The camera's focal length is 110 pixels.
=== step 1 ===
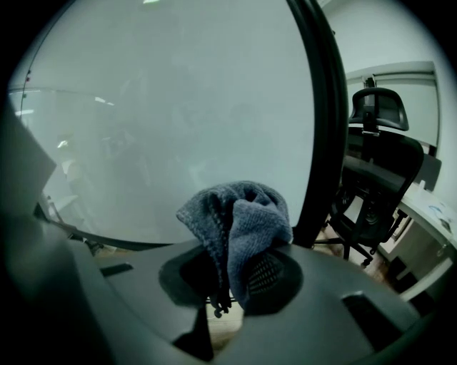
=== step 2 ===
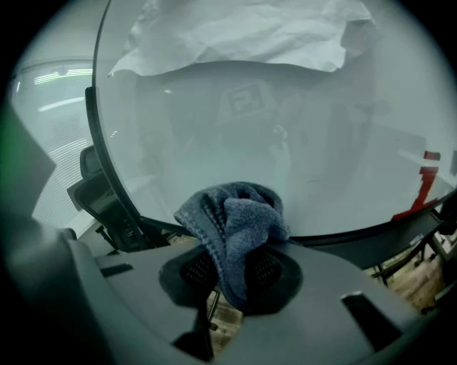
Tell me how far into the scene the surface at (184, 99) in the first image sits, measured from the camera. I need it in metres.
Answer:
0.206 m
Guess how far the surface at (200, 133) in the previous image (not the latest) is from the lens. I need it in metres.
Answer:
0.226 m
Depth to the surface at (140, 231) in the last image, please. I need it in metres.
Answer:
0.626 m
